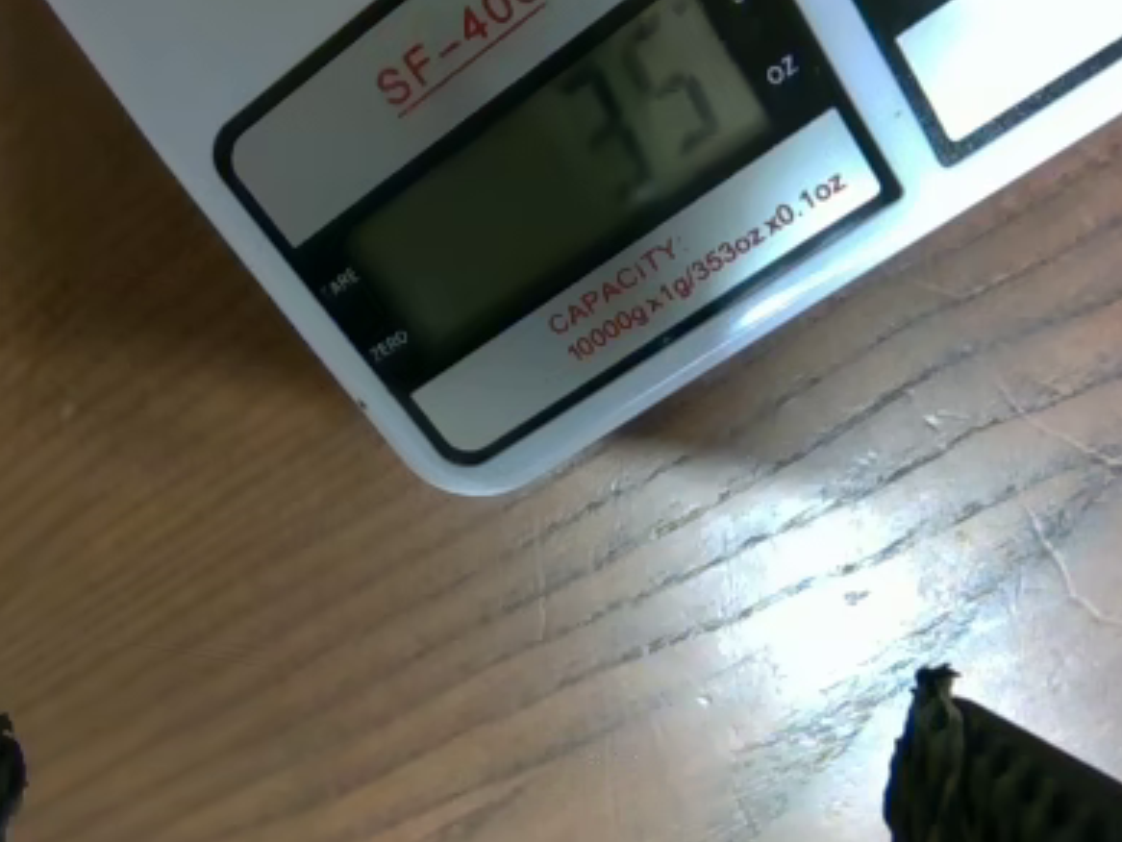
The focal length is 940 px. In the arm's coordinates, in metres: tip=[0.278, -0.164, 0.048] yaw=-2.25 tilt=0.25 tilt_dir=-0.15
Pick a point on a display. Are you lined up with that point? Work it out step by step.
Display: pixel (647, 113)
Spot straight below the gripper: (501, 547)
Offset right in the picture ≈ 0.018 m
Offset up in the picture ≈ 0.065 m
Picture right, in the arm's axes = (cos(yaw), sin(yaw)) = (cos(-2.25), sin(-2.25)) = (-0.628, -0.778)
Picture up, in the arm's axes = (-sin(yaw), cos(yaw)) = (0.778, -0.628)
Move = offset right × picture right + offset up × picture up = 0.018 × (-0.628, -0.778) + 0.065 × (0.778, -0.628) = (0.039, -0.055) m
Goal = tip + move = (0.278, -0.164) + (0.039, -0.055) = (0.317, -0.219) m
Length of the move = √(0.039² + (-0.055)²) = 0.067 m
Lined up (within 0.02 m)? 0.067 ≥ 0.02, so no
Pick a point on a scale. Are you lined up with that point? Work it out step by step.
Scale: pixel (552, 131)
Spot straight below the gripper: (501, 547)
Offset right in the picture ≈ 0.007 m
Offset up in the picture ≈ 0.063 m
Picture right, in the arm's axes = (cos(yaw), sin(yaw)) = (cos(-2.25), sin(-2.25)) = (-0.628, -0.778)
Picture up, in the arm's axes = (-sin(yaw), cos(yaw)) = (0.778, -0.628)
Move = offset right × picture right + offset up × picture up = 0.007 × (-0.628, -0.778) + 0.063 × (0.778, -0.628) = (0.045, -0.045) m
Goal = tip + move = (0.278, -0.164) + (0.045, -0.045) = (0.323, -0.209) m
Length of the move = √(0.045² + (-0.045)²) = 0.064 m
Lined up (within 0.02 m)? 0.064 ≥ 0.02, so no
